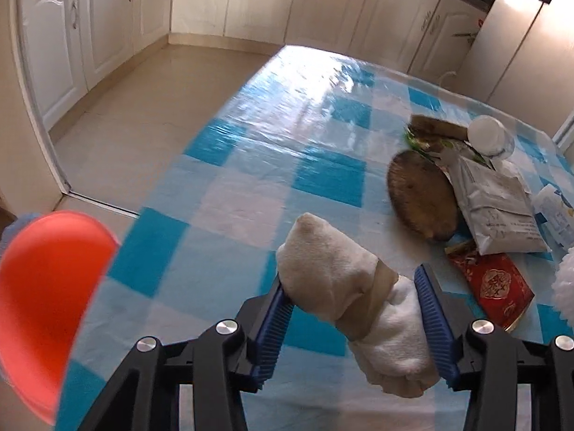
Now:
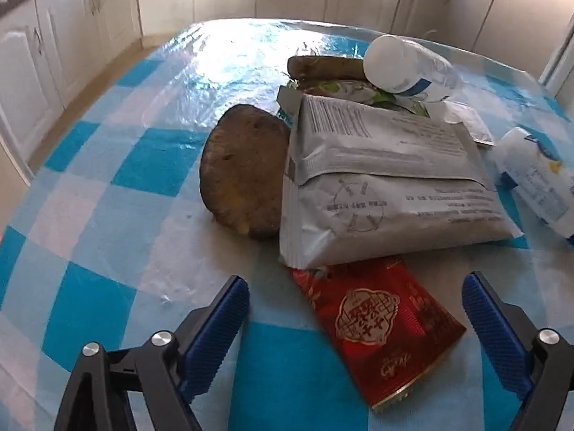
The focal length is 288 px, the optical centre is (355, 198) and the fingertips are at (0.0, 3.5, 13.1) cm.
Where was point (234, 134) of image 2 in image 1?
[410, 171]
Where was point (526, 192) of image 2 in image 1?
[552, 226]
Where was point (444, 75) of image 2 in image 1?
[511, 145]
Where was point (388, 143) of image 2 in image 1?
[497, 191]
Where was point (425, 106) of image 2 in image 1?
[492, 162]
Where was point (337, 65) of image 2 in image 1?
[449, 128]
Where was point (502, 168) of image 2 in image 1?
[539, 210]
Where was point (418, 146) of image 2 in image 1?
[507, 194]
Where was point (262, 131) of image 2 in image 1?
[428, 172]
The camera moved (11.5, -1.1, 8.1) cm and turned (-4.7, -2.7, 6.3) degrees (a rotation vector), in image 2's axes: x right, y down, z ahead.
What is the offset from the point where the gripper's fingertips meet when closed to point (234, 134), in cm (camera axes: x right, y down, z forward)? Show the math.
Same point in image 1: (410, 171)
Lens distortion: small
Without the rotation = (410, 171) rotated by (4.7, 2.7, -6.3) degrees = (420, 140)
Disparity in x = 420 - 234 = 186 px
Pixels from centre = 420 - 355 = 65 px
Depth = (focal length * move right - pixels from centre * move ahead) / disparity = (288 * 11.5 - 65 * 8.1) / 186 = (3312 - 526.5) / 186 = 2785.5 / 186 = 15.0 cm
Right of the camera ≈ -6.8 cm
Down from the camera ≈ -3.6 cm
From the fingertips = (right, down, depth) - fingertips = (-6.8, -3.6, 15.0) - (0.0, 3.5, 13.1) = (-6.8, -7.1, 1.9) cm
Is that point where the fingertips would close? no
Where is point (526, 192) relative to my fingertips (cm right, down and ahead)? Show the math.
Same point in image 1: (552, 226)
Lens distortion: too large to triangulate
Estimated depth ≈ 17.8 cm
Right of the camera ≈ 12.1 cm
Down from the camera ≈ -0.5 cm
From the fingertips = (right, down, depth) - fingertips = (12.1, -0.5, 17.8) - (0.0, 3.5, 13.1) = (12.1, -4.0, 4.7) cm
Is that point where the fingertips would close? no
